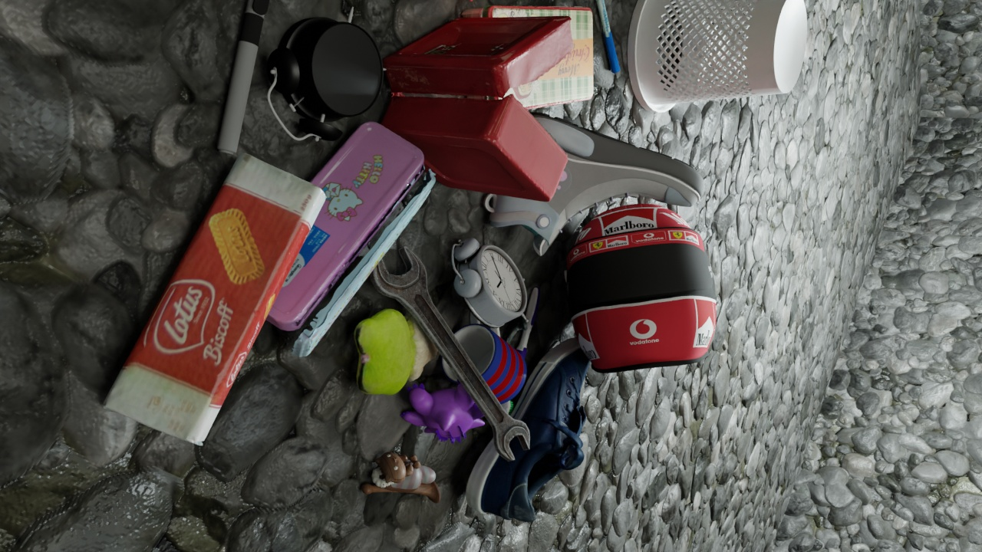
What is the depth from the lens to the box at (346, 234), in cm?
65.7
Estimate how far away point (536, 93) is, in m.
0.80
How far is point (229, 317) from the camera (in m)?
0.53
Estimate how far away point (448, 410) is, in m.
0.77
